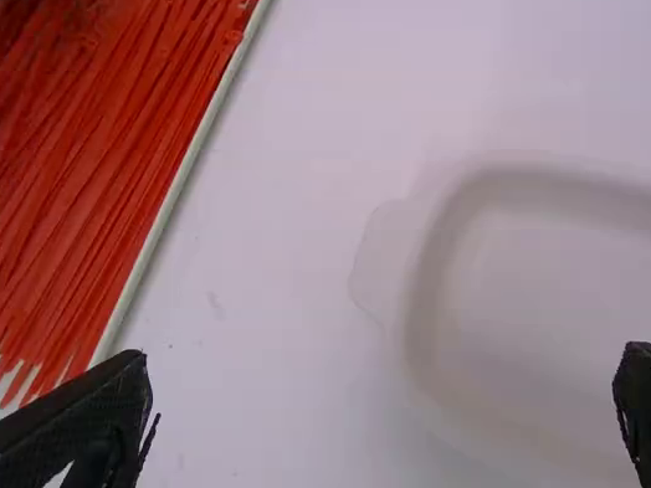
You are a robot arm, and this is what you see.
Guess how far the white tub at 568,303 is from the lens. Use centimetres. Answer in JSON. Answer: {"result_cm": 25.3}
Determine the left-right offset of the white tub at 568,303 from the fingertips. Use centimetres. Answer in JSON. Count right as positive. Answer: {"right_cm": 9.5}
